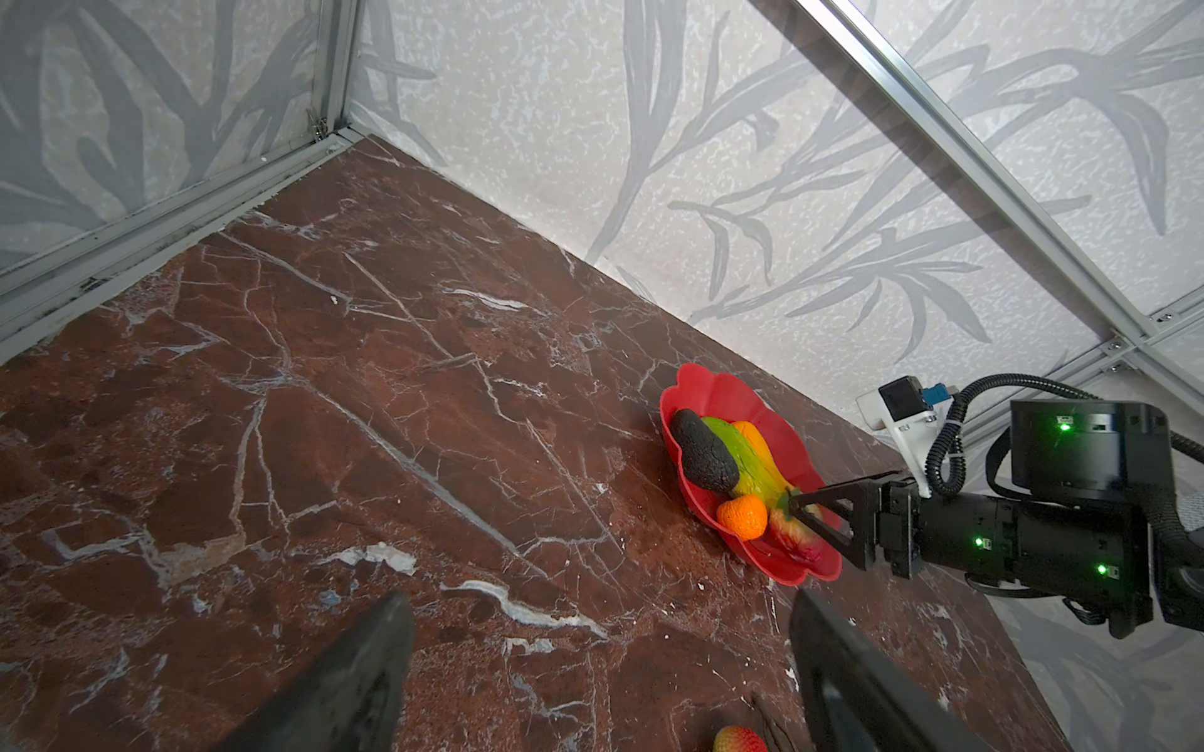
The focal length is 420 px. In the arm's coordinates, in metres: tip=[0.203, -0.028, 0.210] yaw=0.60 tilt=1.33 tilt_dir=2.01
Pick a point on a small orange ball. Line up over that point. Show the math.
Small orange ball: pixel (742, 515)
Where the gripper would land: below the image
Offset right in the image: about 0.265 m
Offset up in the image: about 0.177 m
Image right, in the arm's axes = (cos(yaw), sin(yaw)) = (cos(0.60), sin(0.60)) = (0.825, 0.565)
Image up, in the arm's axes = (-sin(yaw), cos(yaw)) = (-0.565, 0.825)
Move = offset right * image right + offset up * image up = 0.265 * (0.825, 0.565) + 0.177 * (-0.565, 0.825) = (0.119, 0.296) m
New position = tip + move = (0.203, -0.028) + (0.119, 0.296) = (0.322, 0.268) m
Length of the move = sqrt(0.119^2 + 0.296^2) = 0.319 m
Already lined up (within 0.02 m)? 0.319 >= 0.02, so no
